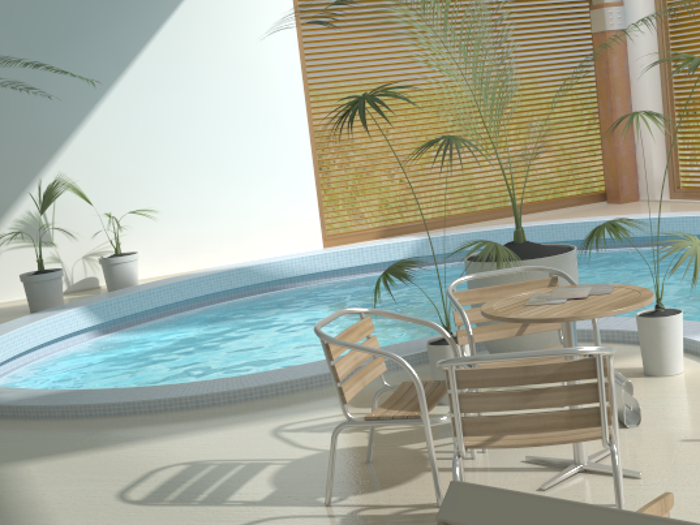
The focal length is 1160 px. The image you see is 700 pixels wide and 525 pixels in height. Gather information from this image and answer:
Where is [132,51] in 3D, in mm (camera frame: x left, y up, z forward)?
(2316, 2250, 12464)

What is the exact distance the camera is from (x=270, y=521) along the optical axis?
182 inches

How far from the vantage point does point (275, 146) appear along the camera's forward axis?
1317cm

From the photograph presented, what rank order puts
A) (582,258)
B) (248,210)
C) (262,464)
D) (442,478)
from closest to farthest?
(442,478), (262,464), (582,258), (248,210)

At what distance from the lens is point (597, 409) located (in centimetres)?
388

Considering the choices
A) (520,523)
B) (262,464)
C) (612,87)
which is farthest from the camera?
(612,87)

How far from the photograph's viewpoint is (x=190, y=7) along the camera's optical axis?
41.6ft

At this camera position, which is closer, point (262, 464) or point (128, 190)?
point (262, 464)

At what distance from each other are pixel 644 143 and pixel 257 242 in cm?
514

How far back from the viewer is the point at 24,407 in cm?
692

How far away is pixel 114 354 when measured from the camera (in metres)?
9.99

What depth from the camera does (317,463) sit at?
5313 mm

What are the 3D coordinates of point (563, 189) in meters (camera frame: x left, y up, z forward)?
(-3.74, 1.27, 20.10)

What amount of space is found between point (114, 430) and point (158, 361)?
3.11 m

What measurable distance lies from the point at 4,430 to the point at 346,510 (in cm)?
283

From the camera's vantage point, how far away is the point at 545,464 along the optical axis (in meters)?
4.89

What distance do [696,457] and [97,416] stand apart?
3525 mm

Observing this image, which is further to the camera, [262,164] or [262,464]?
[262,164]

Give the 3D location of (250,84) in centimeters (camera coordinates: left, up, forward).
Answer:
(110, 199, 1300)

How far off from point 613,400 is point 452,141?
1.92 meters

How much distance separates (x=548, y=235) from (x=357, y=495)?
845 cm

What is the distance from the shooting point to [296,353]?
29.9 feet

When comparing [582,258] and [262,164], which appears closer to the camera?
[582,258]
